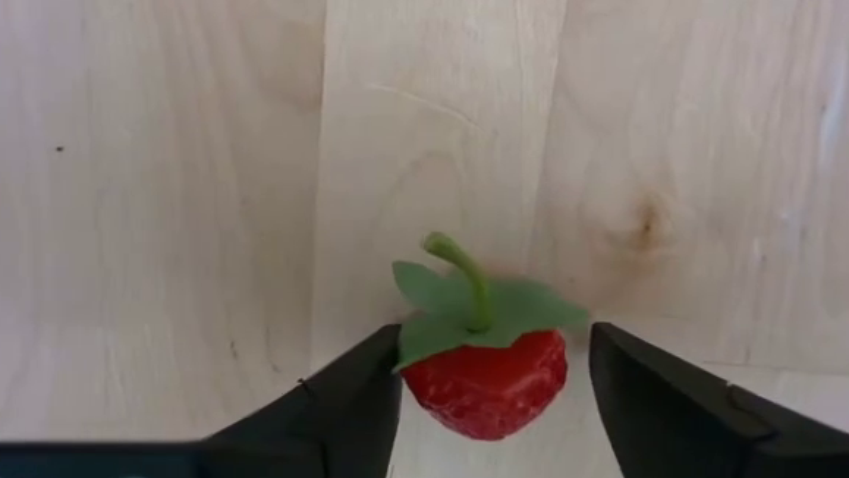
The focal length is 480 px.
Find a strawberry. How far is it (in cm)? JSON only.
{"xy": [481, 367], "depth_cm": 8.8}
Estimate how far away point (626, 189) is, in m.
0.103
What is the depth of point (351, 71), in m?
0.095
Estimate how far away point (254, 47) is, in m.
0.094
